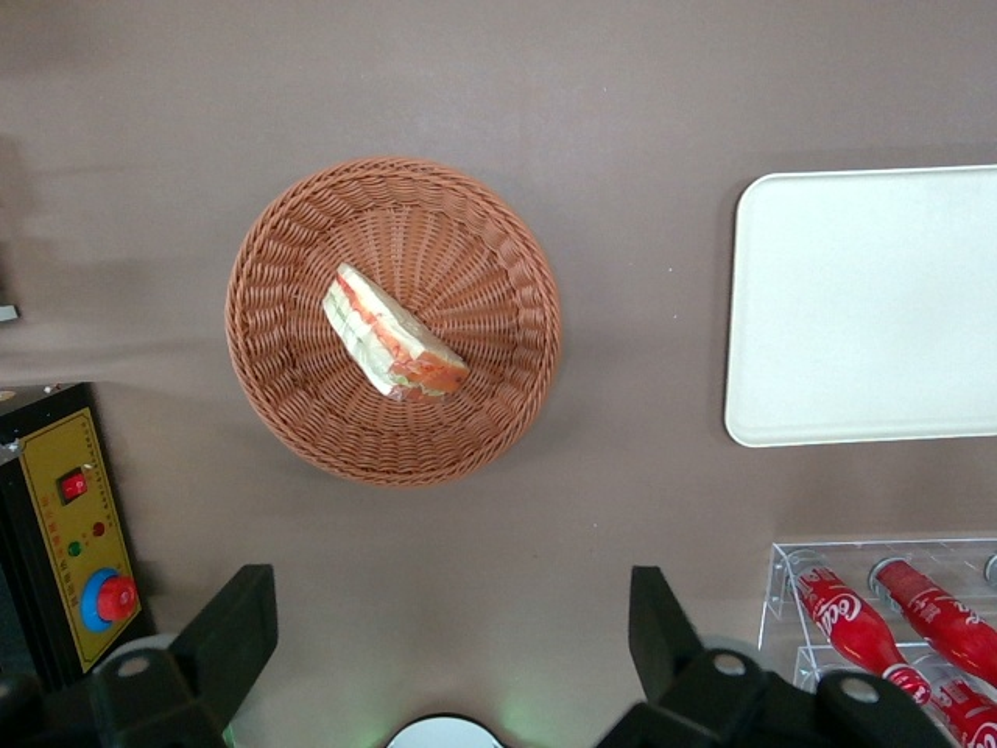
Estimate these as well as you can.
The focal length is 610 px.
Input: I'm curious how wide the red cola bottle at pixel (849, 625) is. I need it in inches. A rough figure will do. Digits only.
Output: 2
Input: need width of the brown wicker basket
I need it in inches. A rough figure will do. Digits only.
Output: 11
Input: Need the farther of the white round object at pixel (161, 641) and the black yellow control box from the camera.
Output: white round object
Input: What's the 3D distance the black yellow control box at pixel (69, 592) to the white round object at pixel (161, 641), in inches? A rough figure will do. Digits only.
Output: 6
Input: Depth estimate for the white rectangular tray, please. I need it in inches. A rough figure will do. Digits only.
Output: 23
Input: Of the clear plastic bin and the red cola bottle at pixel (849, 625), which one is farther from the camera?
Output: clear plastic bin
